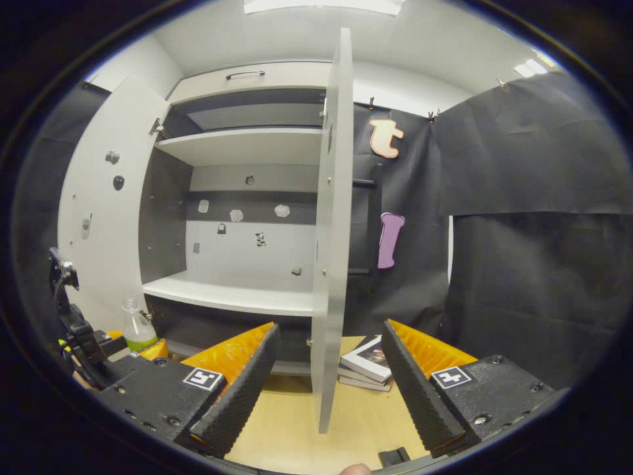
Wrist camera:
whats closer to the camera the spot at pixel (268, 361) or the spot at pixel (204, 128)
the spot at pixel (268, 361)
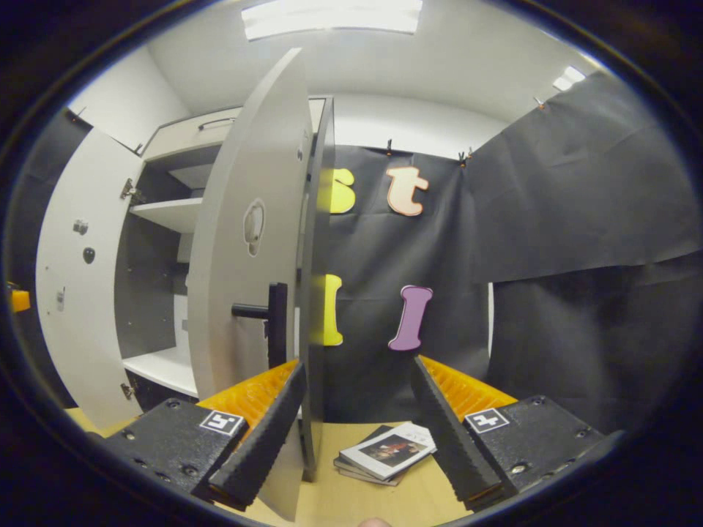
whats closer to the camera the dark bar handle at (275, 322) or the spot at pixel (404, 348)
the dark bar handle at (275, 322)
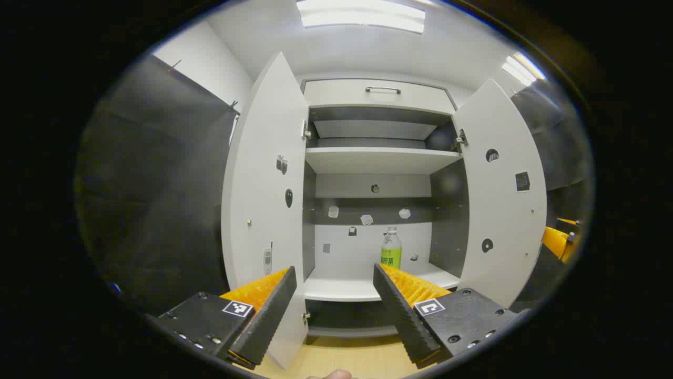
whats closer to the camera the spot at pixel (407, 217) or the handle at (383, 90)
the handle at (383, 90)
